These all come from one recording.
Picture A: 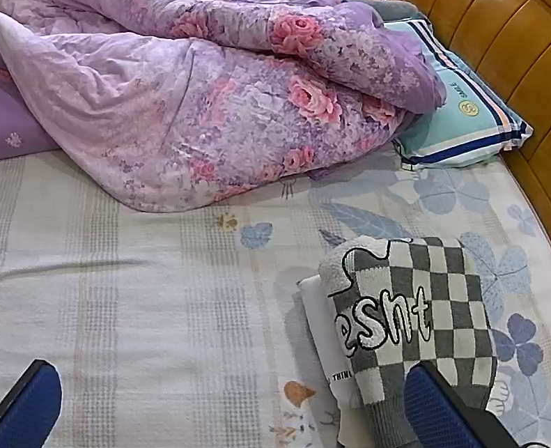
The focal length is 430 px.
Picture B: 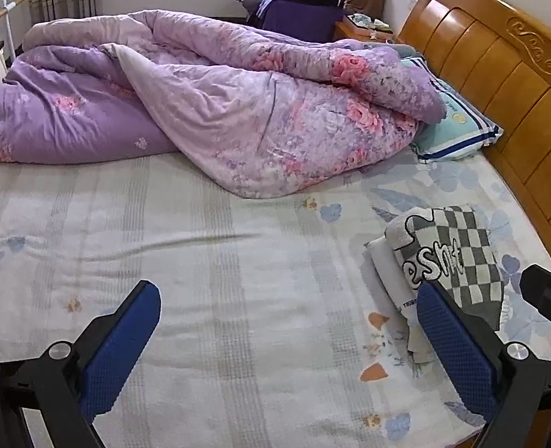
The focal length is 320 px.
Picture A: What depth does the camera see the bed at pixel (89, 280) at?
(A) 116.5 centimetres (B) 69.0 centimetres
B
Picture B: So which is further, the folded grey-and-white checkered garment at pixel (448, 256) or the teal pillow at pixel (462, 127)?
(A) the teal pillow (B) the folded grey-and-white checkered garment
A
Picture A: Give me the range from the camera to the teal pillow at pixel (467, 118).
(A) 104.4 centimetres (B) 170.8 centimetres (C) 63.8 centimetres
A
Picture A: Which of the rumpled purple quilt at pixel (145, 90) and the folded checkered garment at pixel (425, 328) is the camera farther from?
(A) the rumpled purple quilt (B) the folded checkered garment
A
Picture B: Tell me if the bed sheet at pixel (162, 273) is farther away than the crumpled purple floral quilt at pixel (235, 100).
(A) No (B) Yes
A
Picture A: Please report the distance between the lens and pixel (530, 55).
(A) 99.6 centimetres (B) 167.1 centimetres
A
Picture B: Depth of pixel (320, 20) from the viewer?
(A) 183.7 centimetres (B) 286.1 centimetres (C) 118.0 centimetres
A
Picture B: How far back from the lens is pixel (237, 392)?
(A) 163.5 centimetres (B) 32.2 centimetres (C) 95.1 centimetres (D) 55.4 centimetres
D
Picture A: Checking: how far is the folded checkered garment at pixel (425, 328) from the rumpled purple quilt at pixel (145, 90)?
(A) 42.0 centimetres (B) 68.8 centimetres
B
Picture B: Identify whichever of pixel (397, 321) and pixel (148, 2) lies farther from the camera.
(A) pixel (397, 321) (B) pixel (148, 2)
B
